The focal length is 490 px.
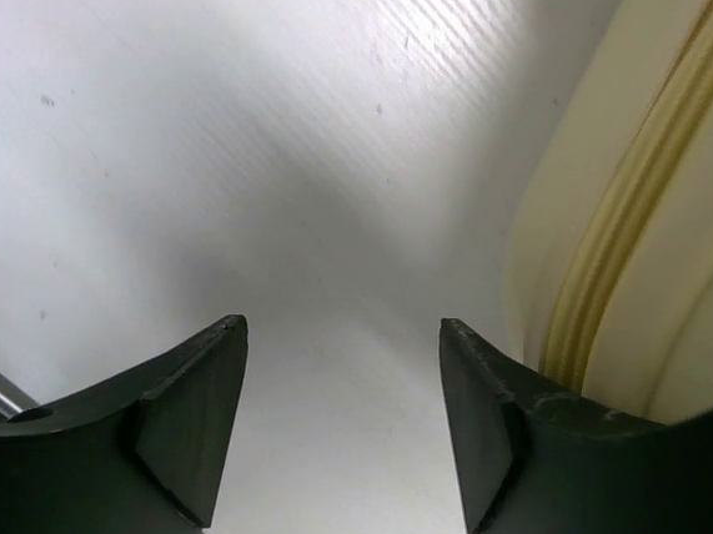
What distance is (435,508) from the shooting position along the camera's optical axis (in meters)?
0.28

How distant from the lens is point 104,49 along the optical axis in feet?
0.67

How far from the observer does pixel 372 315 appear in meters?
0.24

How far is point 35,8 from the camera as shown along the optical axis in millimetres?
199

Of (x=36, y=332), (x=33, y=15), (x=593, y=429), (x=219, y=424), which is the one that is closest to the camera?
(x=593, y=429)

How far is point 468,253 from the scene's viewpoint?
225 mm

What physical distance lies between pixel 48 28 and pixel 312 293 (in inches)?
6.20

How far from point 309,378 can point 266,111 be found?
0.428ft

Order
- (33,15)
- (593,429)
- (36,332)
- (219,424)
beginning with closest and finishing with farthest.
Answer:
1. (593,429)
2. (219,424)
3. (33,15)
4. (36,332)

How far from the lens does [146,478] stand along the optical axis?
83 millimetres

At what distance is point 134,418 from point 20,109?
19.7 centimetres

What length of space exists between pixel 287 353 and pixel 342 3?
159 mm

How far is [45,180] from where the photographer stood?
0.22 metres

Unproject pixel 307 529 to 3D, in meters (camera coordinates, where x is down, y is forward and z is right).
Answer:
(0.154, 0.283, -0.029)

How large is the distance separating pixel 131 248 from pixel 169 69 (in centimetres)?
8.3

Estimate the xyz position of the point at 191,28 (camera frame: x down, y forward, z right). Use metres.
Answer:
(-0.097, 0.199, -0.067)

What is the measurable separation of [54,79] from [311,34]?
112mm

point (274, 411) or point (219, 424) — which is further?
point (274, 411)

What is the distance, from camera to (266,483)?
0.27 m

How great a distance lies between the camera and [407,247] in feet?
0.74

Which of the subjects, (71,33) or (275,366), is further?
(275,366)

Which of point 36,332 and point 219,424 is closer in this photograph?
point 219,424

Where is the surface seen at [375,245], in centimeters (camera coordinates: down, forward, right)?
(-1.0, 22.6, 0.9)
